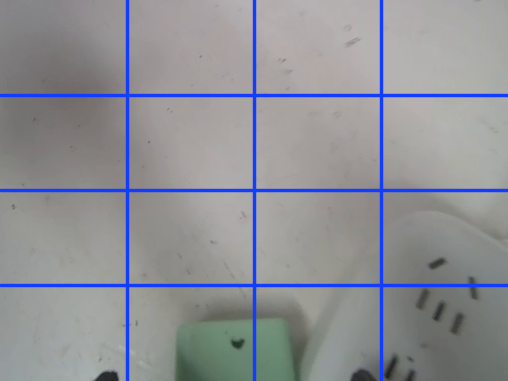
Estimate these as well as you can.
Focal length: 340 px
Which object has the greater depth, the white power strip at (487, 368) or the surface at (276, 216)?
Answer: the surface at (276, 216)
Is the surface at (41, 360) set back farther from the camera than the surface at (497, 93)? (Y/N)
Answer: N
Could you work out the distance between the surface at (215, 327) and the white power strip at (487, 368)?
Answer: 3.5 in
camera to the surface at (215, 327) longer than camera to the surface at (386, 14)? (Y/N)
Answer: N
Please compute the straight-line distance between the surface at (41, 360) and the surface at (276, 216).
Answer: 4.4 in
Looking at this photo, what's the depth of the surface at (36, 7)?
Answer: 7.8 in
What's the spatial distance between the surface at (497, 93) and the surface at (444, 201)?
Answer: 3.0 in
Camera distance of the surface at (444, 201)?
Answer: 6.7 in
